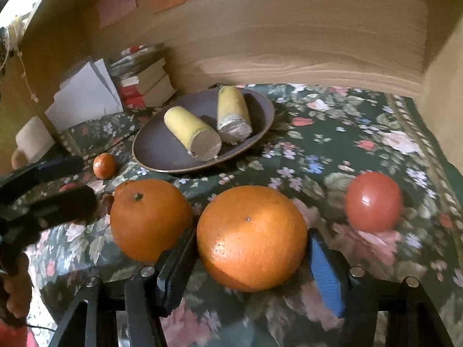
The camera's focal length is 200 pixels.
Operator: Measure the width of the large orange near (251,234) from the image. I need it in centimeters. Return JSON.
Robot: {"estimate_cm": 6}
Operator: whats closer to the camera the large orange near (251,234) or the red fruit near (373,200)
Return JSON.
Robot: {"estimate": "large orange"}
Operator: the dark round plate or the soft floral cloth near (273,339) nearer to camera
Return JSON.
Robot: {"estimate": "soft floral cloth"}
